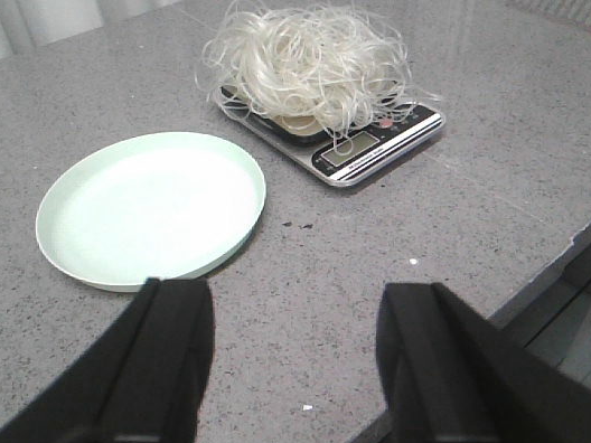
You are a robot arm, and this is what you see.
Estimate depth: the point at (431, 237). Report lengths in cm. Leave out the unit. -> 43.0
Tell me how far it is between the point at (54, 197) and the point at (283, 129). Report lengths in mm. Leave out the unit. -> 201
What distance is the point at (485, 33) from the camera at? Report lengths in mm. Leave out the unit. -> 677
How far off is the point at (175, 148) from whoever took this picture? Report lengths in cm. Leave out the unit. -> 50.9
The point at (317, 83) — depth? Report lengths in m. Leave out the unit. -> 0.469
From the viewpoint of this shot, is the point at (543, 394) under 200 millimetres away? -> Yep
